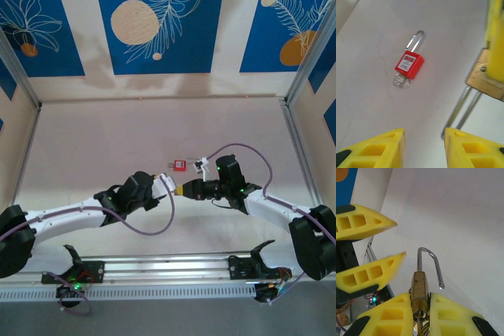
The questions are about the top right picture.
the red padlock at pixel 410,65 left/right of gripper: left
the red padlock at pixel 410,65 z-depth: 250 millimetres
